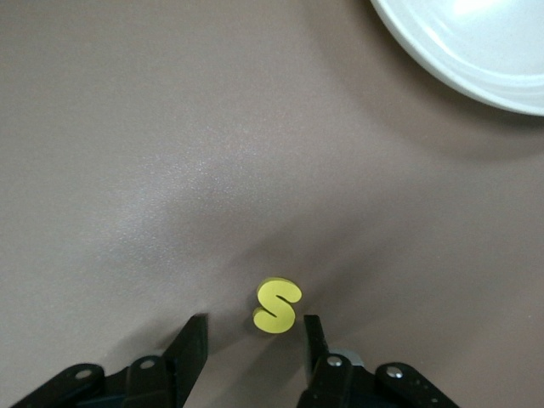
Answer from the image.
Q: What depth does the camera see the spot at [320, 271] at, in meters?
A: Its depth is about 0.162 metres.
Q: How far off is the spot at [419, 277] from whoever took this picture, in meters?
A: Approximately 0.167 metres.
Q: distance camera the spot at [450, 238]
Report lengths in meters.
A: Approximately 0.170 metres.
Q: If I drew a straight line from the spot at [278, 328] to the spot at [124, 154], how long would it be, in meters?
A: I get 0.109 metres.
Q: How far does the camera sit from the spot at [197, 344], in meters?
A: Roughly 0.145 metres.
Q: Along the viewing direction, how far away is the spot at [444, 78], in meters?
A: The spot at [444, 78] sits about 0.155 metres away.
Q: Need depth of the spot at [278, 328] from the camera. Report lengths in meters.
A: Around 0.152 metres.
Q: Is the spot at [124, 154] more distant from the camera than 0.35 metres?
A: No
